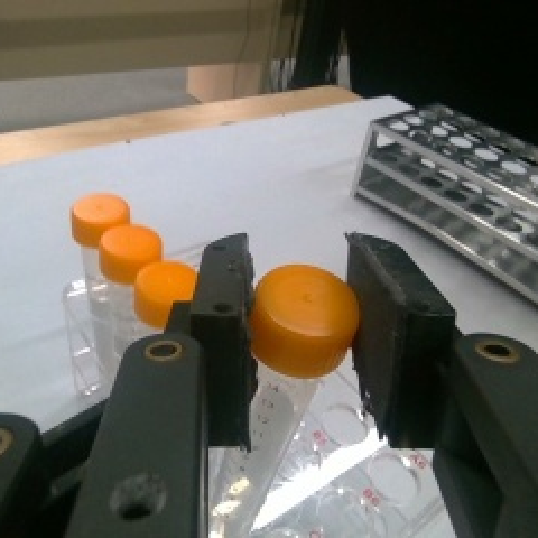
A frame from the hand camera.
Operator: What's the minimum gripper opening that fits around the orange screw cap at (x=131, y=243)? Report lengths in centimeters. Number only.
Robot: 1.9
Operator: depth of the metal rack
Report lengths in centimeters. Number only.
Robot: 37.6
